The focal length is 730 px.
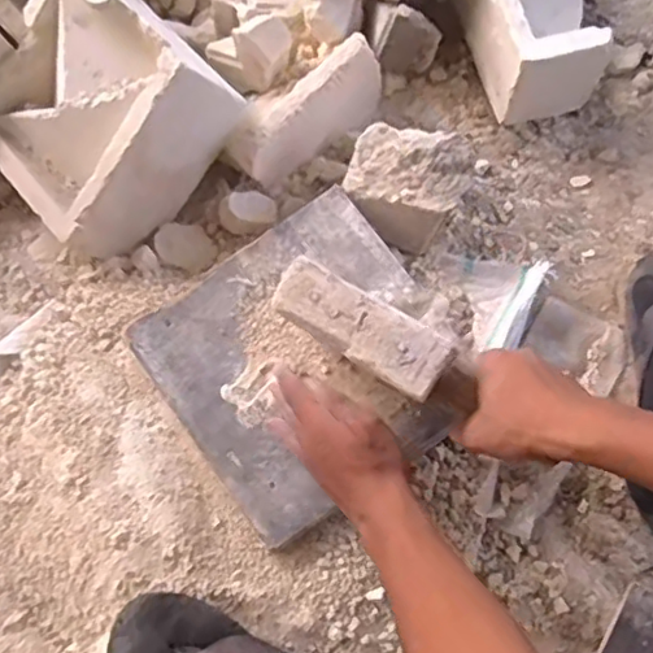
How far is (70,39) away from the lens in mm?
734

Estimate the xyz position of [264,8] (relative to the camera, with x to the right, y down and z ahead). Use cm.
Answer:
(-6.2, -32.3, 82.0)

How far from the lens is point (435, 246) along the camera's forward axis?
29.86 inches

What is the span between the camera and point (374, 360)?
537mm

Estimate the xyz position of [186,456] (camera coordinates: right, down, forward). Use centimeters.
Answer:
(-12.3, 11.7, 64.0)

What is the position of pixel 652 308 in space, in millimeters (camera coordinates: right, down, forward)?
(299, -14, 658)

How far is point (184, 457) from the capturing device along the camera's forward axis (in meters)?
0.640

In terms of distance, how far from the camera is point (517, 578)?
2.116 feet

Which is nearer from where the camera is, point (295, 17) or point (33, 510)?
point (33, 510)

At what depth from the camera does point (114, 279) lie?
0.738m

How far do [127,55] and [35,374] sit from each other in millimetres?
305

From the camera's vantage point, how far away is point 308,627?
0.589 metres

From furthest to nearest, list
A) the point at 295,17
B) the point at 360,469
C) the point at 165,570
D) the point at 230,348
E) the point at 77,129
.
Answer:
the point at 295,17
the point at 77,129
the point at 230,348
the point at 165,570
the point at 360,469

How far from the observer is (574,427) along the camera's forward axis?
0.472m

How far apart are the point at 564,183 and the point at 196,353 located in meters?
0.426

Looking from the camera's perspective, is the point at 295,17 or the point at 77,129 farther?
the point at 295,17

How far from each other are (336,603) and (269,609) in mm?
58

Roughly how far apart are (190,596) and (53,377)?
0.241 metres

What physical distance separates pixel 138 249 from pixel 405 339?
33.3cm

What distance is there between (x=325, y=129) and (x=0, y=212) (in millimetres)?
346

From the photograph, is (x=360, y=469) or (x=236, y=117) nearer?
(x=360, y=469)

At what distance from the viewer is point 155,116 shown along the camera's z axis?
679 mm

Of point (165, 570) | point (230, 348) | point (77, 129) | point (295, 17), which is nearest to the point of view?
point (165, 570)
